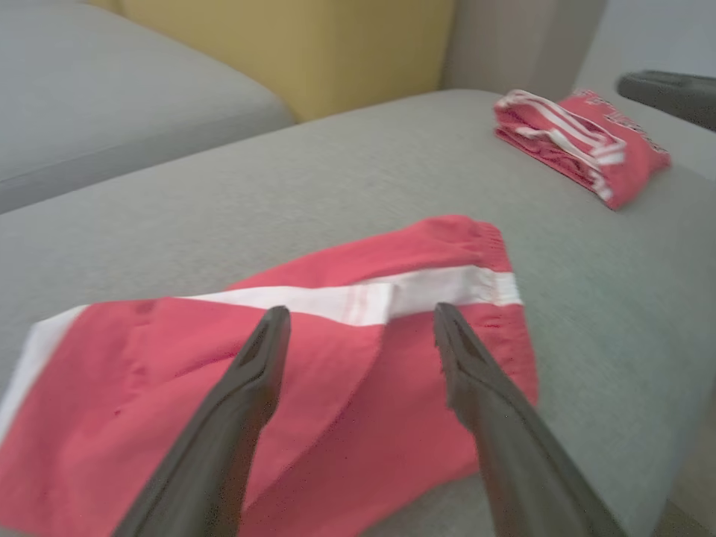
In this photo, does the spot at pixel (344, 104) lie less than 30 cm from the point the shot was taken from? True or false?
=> False
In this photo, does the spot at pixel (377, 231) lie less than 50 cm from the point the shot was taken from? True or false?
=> True
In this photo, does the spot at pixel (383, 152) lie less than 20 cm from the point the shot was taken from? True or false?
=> False
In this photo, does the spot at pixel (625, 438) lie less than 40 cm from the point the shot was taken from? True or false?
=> True
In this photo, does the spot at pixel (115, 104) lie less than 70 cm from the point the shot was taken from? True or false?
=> True
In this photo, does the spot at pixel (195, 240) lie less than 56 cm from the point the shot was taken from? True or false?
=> True
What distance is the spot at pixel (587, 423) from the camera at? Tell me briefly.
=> Roughly 21.2 cm from the viewpoint.
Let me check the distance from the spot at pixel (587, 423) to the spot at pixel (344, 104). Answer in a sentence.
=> I'd say 61.1 cm.
